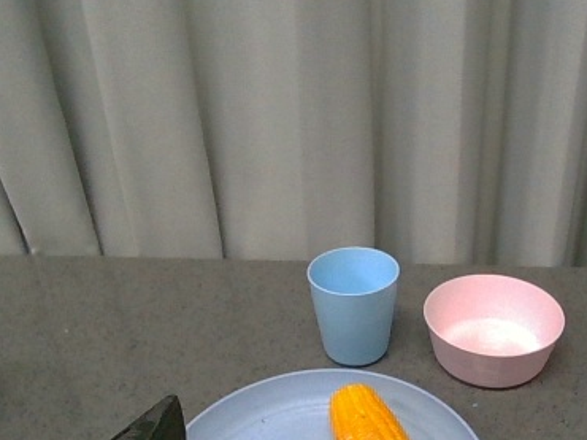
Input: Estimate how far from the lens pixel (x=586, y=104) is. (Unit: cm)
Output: I'd say 59.2cm.
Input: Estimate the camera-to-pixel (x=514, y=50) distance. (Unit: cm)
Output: That's 61.2cm.
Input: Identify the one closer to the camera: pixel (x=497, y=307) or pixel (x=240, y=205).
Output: Pixel (x=497, y=307).
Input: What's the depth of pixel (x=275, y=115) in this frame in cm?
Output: Estimated at 63.6cm.
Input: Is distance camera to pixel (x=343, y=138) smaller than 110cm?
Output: yes
